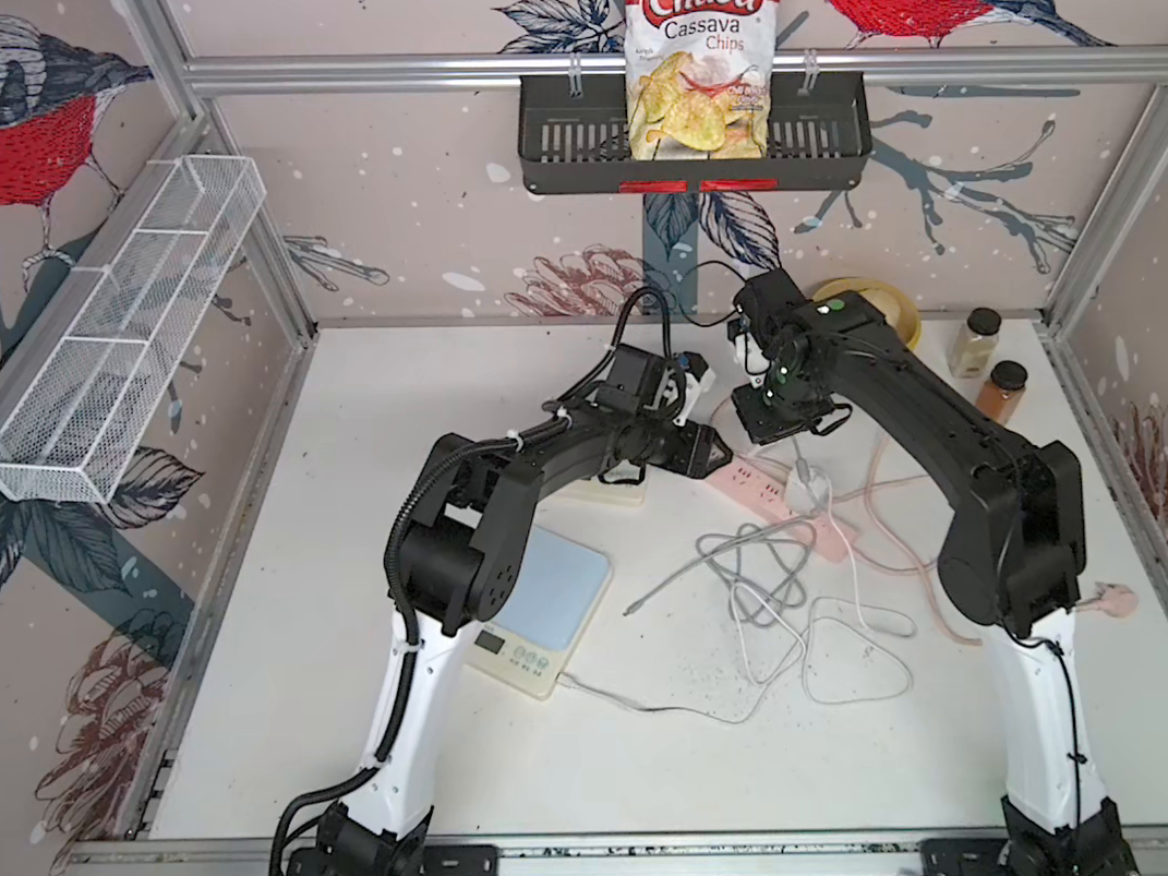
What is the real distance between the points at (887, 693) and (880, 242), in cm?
65.1
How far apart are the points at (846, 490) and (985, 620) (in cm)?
43.7
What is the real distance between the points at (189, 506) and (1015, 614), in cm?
92.3
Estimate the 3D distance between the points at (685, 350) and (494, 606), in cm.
45.3
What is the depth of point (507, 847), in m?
0.79
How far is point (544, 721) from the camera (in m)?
0.85
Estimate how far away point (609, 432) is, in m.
0.79
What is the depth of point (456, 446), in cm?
64.1
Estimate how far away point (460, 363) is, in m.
1.20
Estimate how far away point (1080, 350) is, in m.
1.25
